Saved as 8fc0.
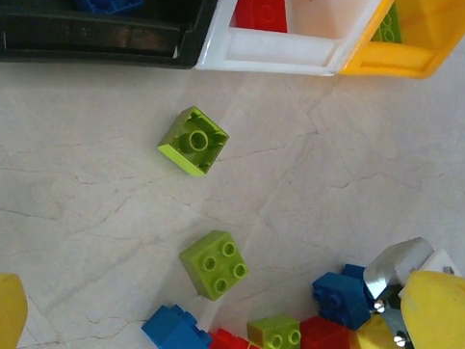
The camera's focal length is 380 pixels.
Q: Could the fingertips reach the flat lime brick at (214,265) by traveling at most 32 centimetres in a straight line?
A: yes
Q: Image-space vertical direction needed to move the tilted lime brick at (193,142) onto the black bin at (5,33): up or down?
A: up
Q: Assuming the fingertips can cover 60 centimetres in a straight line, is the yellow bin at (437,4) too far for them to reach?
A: no
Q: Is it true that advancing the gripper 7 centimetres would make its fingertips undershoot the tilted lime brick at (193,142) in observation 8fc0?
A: yes
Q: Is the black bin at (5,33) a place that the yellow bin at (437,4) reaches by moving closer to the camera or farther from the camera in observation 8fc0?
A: closer
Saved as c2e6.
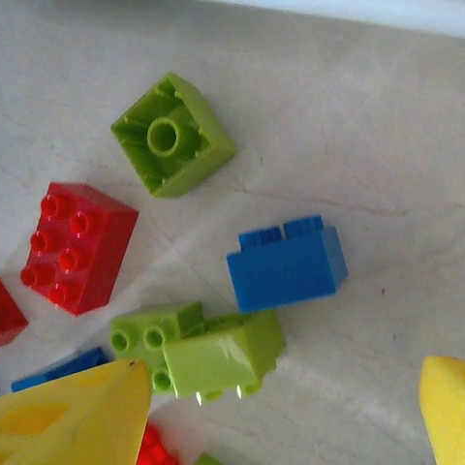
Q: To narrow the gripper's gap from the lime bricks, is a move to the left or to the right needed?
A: left
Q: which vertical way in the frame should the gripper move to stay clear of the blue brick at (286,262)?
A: down
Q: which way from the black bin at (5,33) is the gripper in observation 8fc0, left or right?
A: right
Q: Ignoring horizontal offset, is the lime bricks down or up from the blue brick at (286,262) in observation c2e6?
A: down
